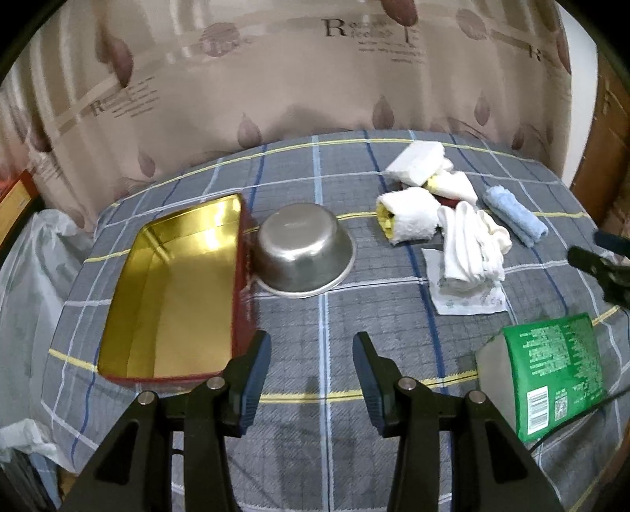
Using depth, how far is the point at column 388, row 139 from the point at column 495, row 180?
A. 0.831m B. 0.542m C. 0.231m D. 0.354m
C. 0.231m
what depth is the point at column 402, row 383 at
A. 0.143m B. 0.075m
B. 0.075m
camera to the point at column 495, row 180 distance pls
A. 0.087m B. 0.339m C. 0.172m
B. 0.339m
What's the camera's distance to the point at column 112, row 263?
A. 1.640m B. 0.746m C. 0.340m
C. 0.340m
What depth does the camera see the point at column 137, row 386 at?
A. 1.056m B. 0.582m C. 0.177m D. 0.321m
C. 0.177m
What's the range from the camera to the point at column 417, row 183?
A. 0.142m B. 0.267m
B. 0.267m
